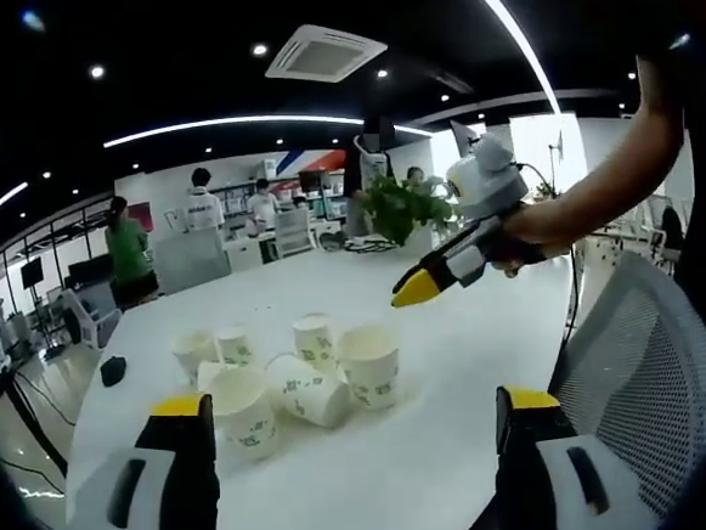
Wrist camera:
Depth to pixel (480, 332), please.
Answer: Approx. 37.4 cm.
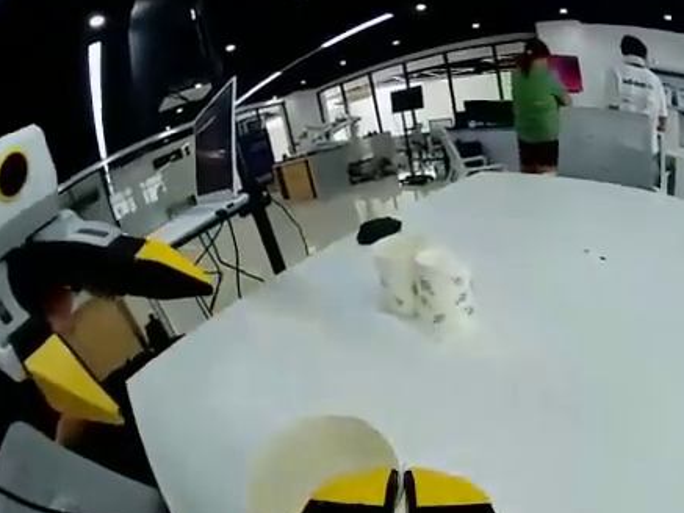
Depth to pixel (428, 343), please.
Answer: Approx. 33.0 cm.
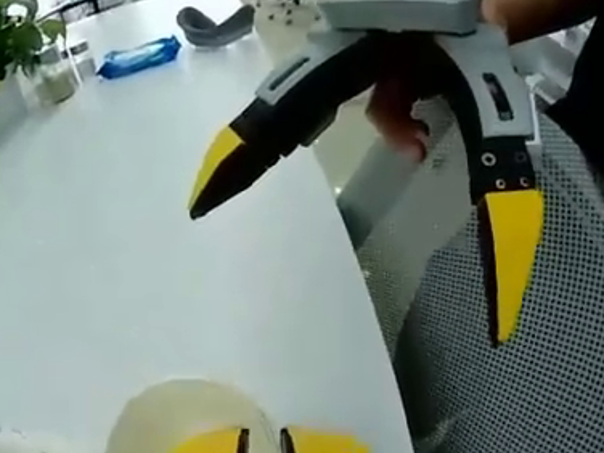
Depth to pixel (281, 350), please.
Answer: Approx. 23.4 cm.
